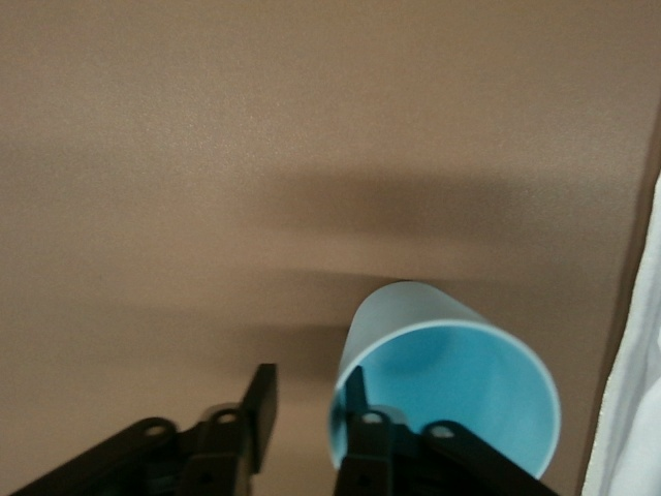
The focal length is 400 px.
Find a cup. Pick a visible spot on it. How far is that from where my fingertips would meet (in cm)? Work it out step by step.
Where the fingertips would meet: at (308, 403), depth ≈ 16.4 cm
Cup: at (435, 362), depth ≈ 21.1 cm
Ahead = object depth - fingertip depth = 21.1 - 16.4 = 4.7 cm
Right of the fingertips ≈ 6.4 cm
Down from the fingertips ≈ -0.4 cm
Distance = √(ahead² + right² + down²) = √(4.7² + 6.4² + (-0.4)²) = 8.0 cm
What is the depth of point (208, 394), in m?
0.22
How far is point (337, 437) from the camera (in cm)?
13.2
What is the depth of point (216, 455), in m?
0.10
